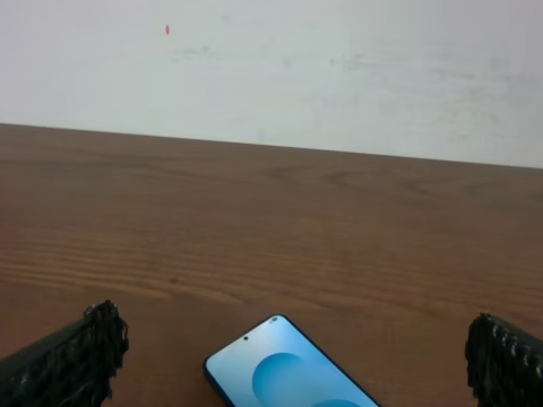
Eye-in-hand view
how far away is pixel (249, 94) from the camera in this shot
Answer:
57.8 cm
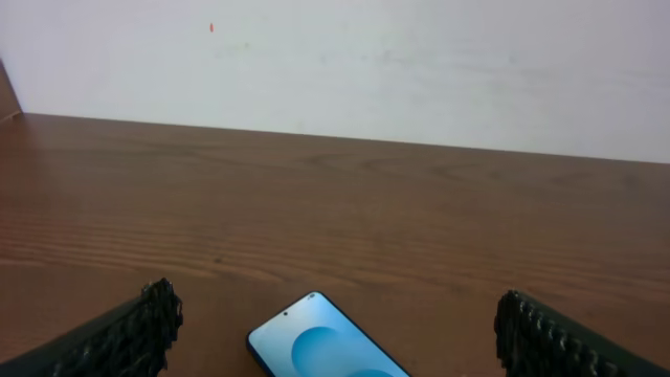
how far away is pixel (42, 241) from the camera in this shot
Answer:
33.7 cm
